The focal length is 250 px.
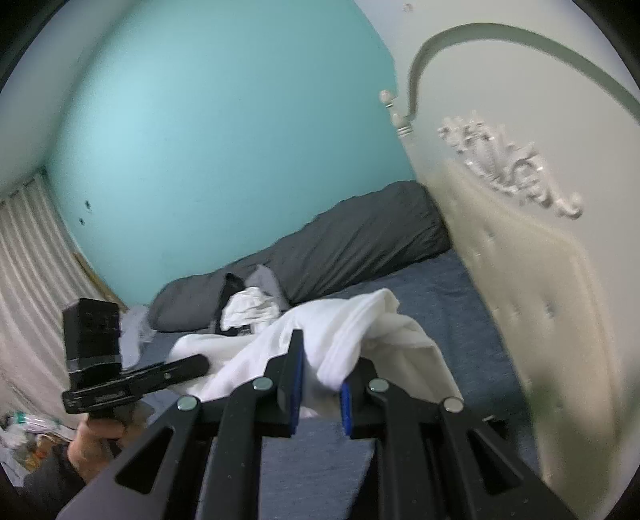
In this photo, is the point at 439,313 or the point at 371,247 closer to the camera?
the point at 439,313

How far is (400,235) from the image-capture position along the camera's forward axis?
0.742 meters

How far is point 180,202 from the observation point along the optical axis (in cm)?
117.3

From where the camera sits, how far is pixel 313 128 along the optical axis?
0.859m

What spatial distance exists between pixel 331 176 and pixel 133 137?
1170 mm

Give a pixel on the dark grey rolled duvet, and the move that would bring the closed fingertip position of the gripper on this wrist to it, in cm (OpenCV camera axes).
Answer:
[340, 236], offset (6.1, -18.3, 72.0)

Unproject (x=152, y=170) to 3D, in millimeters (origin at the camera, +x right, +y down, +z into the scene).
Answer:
(-952, -609, 1055)

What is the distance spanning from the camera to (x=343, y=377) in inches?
3.25

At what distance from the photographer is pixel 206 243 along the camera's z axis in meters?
1.317

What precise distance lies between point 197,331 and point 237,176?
849 millimetres

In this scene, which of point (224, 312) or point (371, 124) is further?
point (224, 312)

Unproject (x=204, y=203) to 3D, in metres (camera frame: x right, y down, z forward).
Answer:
(-0.618, -0.398, 1.158)

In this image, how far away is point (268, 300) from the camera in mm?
914

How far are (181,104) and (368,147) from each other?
0.905 metres

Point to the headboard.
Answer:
(540,300)

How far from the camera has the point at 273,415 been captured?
0.066 m

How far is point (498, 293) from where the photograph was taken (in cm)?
43.1

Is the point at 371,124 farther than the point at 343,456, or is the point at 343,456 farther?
the point at 371,124

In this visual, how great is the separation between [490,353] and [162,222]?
166.5 cm

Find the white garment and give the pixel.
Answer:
(344,320)
